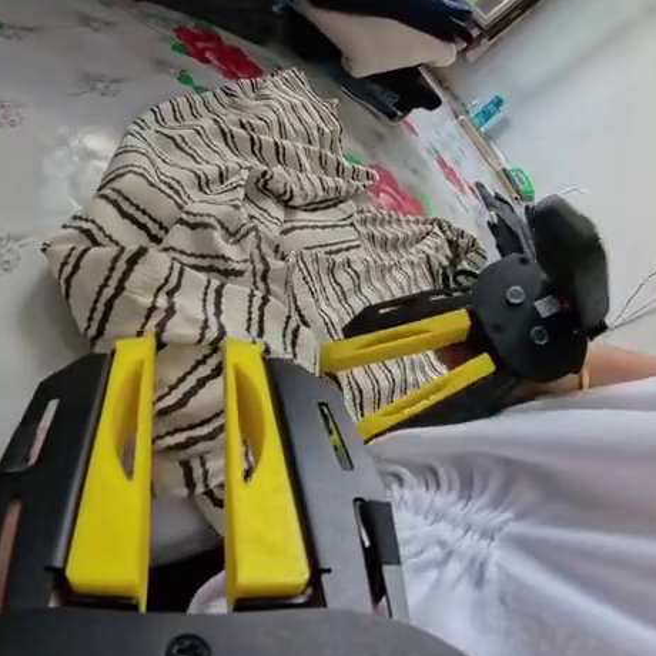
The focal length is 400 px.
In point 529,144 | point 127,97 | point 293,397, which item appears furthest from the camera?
point 529,144

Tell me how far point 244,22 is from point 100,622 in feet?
2.409

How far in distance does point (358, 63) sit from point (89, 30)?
1.614 ft

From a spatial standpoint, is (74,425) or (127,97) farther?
(127,97)

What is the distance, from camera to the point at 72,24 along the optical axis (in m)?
0.301

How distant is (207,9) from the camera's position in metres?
0.489

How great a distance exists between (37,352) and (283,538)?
18.1 centimetres

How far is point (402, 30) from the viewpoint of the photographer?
642 mm

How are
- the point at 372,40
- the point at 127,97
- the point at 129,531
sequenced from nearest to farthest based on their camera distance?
the point at 129,531, the point at 127,97, the point at 372,40

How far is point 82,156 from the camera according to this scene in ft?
0.811

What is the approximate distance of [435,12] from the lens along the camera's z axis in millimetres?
619

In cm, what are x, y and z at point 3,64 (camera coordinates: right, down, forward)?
(-25.2, -23.5, 22.0)

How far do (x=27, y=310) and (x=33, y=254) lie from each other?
4.0cm

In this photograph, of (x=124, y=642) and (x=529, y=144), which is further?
(x=529, y=144)

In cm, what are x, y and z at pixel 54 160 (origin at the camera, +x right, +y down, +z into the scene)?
(-18.7, -12.6, 22.7)

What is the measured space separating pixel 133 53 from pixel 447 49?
64.1 cm

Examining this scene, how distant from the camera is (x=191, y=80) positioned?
397 millimetres

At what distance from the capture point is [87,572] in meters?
0.051

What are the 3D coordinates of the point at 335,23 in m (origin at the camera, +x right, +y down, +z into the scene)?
(0.052, -0.529, 0.608)

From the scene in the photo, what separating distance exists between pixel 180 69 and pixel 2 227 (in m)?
0.322

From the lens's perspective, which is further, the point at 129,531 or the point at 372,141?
the point at 372,141

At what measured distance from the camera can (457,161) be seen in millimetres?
1201

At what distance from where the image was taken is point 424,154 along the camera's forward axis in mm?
923
